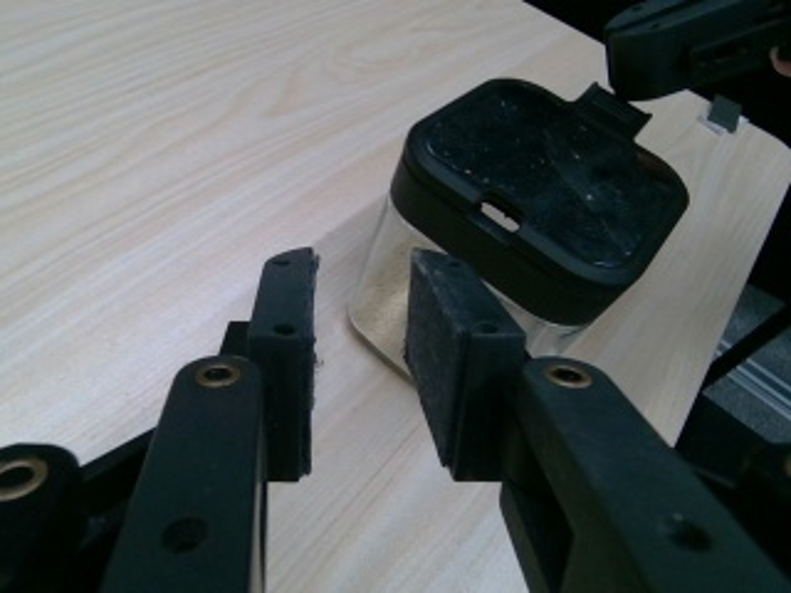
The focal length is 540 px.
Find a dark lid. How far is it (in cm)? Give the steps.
Location: (525, 159)
Opposite edges: (444, 106), (648, 259)
Apparent size = √((648 - 444)² + (259 - 106)²) = 255 px
Actual size ≈ 7.2 cm
Depth = focal length × actual size / apparent size = 540 × 7.2 / 255 = 15.2 cm
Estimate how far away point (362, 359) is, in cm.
20.9
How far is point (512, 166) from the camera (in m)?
0.151
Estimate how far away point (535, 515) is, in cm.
7.3
